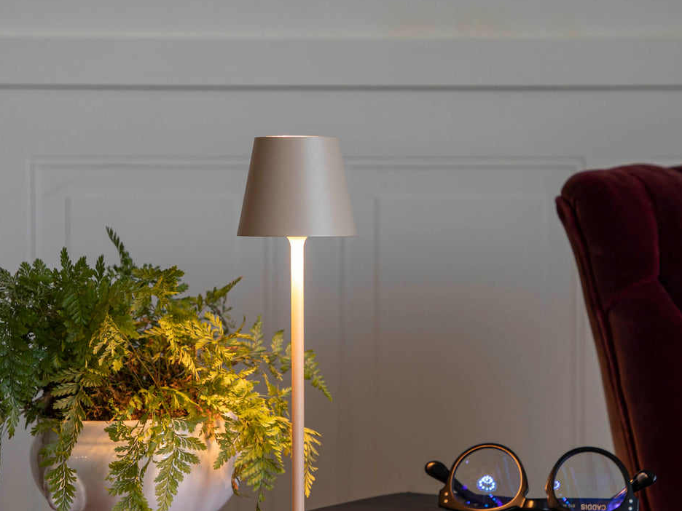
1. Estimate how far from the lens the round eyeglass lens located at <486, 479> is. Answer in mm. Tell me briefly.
Looks like 951 mm.
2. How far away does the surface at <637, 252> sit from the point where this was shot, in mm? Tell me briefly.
About 1054 mm.
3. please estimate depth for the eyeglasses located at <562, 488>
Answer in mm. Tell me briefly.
936 mm, roughly.
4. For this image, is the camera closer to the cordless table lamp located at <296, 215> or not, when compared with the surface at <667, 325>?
yes
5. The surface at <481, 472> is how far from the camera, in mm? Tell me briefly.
About 953 mm from the camera.
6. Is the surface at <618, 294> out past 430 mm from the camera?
yes
